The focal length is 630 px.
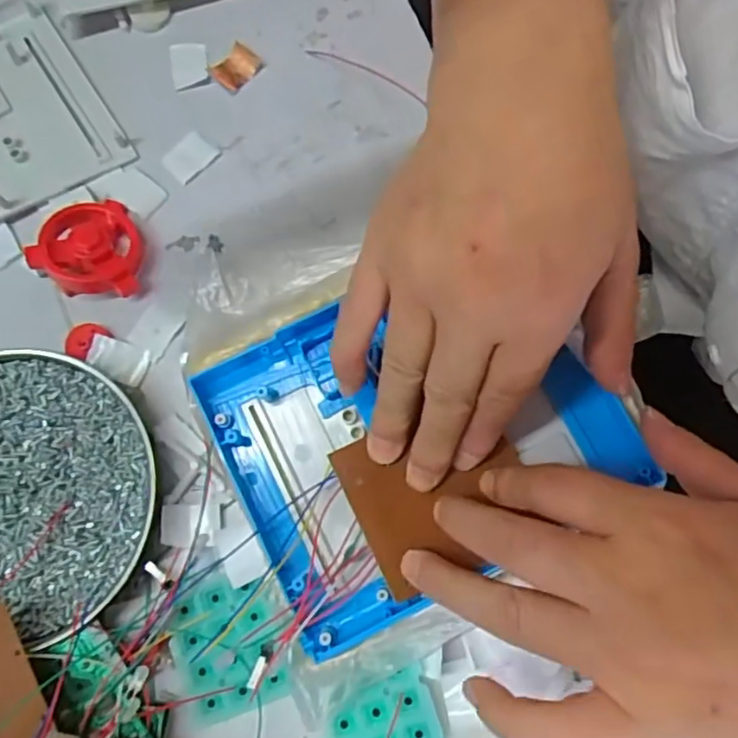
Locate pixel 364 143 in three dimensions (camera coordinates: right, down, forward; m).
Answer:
(-0.003, -0.124, 0.344)

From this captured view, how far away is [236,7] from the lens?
1.192 ft

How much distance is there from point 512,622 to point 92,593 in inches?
7.60

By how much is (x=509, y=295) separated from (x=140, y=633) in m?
0.221

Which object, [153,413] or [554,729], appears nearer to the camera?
[554,729]

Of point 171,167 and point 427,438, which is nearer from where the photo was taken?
point 427,438

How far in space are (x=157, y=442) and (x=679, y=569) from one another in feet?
0.767

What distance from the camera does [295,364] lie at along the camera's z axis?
288 millimetres

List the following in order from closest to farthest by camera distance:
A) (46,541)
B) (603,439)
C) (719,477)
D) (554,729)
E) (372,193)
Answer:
1. (554,729)
2. (719,477)
3. (603,439)
4. (46,541)
5. (372,193)

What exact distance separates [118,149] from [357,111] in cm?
13.4

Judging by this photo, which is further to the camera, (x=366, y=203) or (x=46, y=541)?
(x=366, y=203)

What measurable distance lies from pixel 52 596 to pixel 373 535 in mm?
156

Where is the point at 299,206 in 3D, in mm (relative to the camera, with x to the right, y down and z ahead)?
(-38, -88, 339)

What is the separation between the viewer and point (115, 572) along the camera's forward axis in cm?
29.3

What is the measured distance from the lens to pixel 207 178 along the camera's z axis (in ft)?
1.134

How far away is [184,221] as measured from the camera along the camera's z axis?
340mm

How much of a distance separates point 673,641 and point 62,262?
1.026 feet

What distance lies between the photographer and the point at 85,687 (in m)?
0.275

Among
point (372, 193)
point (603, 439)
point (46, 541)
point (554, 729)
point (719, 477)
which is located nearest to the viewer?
point (554, 729)

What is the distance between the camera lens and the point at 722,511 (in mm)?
201

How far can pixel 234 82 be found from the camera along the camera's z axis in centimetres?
35.5

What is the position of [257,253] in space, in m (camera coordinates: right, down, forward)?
(-0.058, -0.060, 0.327)

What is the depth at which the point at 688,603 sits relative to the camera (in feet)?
0.618
